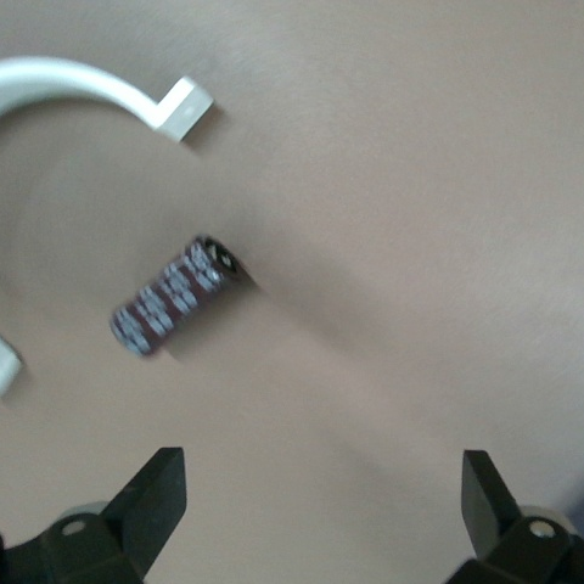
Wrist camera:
How far off is the dark cylindrical capacitor from the fingertips in each gripper direction, in centimeters? Format: JSON Count left and down and forward as positive.
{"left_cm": 7.0, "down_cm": -5.7, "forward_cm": 5.7}

